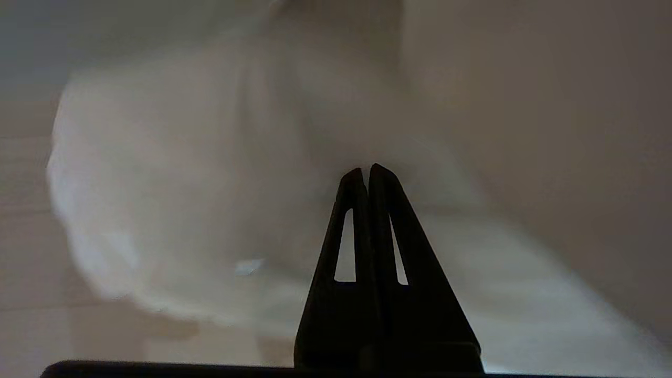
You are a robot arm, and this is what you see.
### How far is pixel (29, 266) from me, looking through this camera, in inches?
~24.5 in

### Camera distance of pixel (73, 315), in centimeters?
~59.0 cm

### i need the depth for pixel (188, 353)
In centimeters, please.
~56.1 cm

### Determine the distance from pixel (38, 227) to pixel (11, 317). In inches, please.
~6.5 in

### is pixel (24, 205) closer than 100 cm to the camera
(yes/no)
yes

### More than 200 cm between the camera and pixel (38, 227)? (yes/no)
no

